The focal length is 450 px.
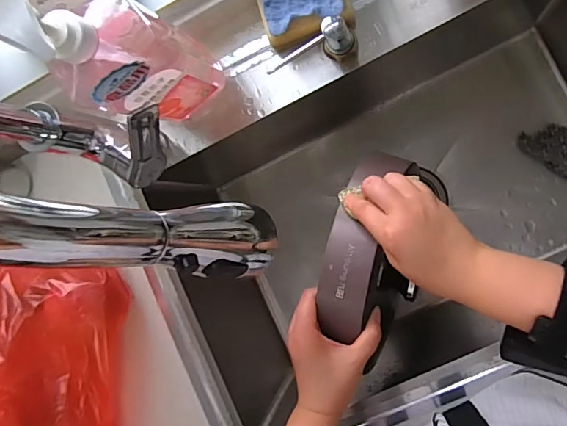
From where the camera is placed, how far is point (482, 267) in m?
0.371

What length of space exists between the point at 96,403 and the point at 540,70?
2.465ft

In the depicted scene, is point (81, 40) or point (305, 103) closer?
point (81, 40)

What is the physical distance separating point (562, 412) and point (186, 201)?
58.2 cm

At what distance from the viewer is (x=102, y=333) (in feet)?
1.799

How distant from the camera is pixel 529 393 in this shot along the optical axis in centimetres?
46.7

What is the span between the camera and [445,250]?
380mm

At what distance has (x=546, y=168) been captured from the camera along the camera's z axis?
0.662 metres

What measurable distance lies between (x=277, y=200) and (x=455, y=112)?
32.6 cm

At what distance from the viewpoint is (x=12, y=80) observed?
595 millimetres

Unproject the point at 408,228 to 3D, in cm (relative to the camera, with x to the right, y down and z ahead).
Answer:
(10.8, 1.2, 38.1)

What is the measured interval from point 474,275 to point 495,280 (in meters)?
0.016

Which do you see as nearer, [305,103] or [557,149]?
[557,149]

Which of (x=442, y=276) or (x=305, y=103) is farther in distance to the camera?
(x=305, y=103)

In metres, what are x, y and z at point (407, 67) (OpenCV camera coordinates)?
(0.215, -0.251, 0.751)

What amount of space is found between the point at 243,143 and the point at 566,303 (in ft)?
1.847

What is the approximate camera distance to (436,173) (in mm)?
714

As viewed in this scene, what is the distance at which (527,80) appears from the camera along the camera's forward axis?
662mm

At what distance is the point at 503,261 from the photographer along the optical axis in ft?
1.210

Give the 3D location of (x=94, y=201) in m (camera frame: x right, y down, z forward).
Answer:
(-0.245, -0.017, 0.627)

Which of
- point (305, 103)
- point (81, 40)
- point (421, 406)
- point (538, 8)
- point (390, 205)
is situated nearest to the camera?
point (81, 40)

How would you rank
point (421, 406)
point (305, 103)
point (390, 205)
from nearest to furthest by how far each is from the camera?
point (390, 205) < point (421, 406) < point (305, 103)

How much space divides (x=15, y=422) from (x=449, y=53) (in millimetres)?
766
